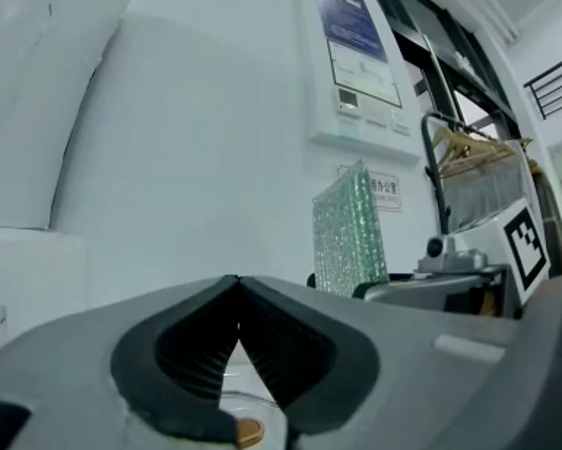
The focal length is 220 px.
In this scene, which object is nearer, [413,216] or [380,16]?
[413,216]

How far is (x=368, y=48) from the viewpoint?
0.674 metres

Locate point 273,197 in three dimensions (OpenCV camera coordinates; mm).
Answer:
(-16, -62, 515)

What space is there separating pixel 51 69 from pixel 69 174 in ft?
0.732

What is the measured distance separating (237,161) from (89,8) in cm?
47.2

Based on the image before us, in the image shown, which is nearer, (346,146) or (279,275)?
(279,275)

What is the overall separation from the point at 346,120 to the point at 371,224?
54.1 centimetres

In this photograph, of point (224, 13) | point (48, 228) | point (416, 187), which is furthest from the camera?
point (416, 187)

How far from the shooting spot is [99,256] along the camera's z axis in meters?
0.353

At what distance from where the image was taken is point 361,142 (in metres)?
0.600

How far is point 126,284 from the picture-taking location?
14.73 inches

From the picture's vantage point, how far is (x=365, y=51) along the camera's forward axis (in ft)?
2.175

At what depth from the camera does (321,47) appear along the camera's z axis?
1.901 feet

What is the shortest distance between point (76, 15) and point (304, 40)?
0.666 meters

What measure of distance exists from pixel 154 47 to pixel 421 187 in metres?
0.942

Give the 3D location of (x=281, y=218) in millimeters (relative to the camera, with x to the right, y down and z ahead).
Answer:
(0, -15, 519)

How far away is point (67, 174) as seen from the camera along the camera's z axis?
1.056 ft

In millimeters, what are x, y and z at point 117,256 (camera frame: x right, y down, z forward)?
(-314, 78, 369)

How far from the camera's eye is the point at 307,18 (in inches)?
22.72

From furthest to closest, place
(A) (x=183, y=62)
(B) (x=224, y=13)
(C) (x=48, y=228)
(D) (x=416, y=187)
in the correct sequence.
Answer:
(D) (x=416, y=187)
(B) (x=224, y=13)
(A) (x=183, y=62)
(C) (x=48, y=228)

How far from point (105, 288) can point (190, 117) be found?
1.369ft

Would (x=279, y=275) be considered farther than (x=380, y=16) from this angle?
No

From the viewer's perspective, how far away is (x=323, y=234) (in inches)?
7.20
